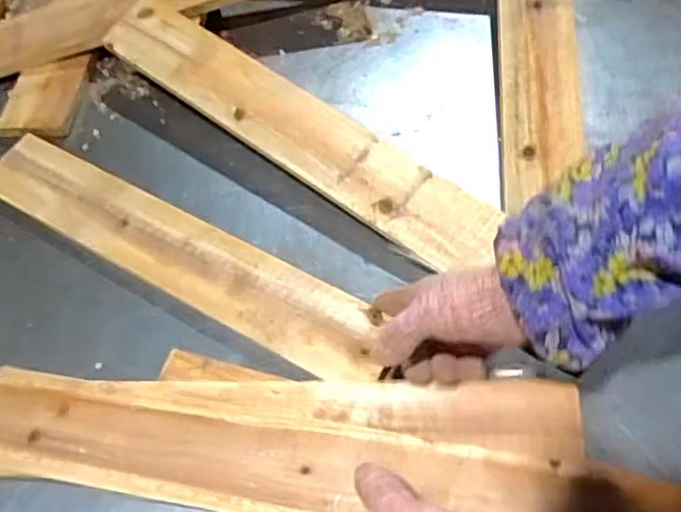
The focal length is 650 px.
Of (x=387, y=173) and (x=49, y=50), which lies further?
(x=49, y=50)

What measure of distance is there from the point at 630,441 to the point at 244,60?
534 mm

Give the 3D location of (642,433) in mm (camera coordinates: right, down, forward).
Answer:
(249, 146, 529)

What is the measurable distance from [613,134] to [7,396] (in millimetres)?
626

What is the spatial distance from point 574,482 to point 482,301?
146 millimetres

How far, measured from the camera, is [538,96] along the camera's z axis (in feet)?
2.21

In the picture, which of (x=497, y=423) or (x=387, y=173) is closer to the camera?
(x=497, y=423)

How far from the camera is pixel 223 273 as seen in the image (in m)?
0.62

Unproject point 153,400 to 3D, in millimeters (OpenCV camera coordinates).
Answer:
(-149, 115, 525)

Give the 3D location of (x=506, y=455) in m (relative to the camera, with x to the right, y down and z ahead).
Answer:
(0.123, 0.148, 0.477)

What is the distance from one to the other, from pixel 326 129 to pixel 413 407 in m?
0.30

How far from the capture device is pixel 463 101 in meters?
0.74

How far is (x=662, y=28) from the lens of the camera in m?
0.77

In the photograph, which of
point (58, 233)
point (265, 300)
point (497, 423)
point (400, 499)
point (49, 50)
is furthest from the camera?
point (49, 50)

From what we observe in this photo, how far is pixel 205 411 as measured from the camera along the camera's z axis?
1.689 ft

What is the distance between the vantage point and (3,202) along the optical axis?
2.287 feet

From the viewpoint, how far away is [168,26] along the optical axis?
749 millimetres

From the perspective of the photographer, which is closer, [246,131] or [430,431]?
[430,431]

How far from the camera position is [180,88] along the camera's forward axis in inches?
28.15

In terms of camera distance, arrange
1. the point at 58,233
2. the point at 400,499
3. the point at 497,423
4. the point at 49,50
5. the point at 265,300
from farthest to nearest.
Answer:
the point at 49,50, the point at 58,233, the point at 265,300, the point at 497,423, the point at 400,499

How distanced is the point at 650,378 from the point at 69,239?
1.851ft

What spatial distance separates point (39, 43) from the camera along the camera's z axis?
0.79 m

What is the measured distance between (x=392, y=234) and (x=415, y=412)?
178 mm
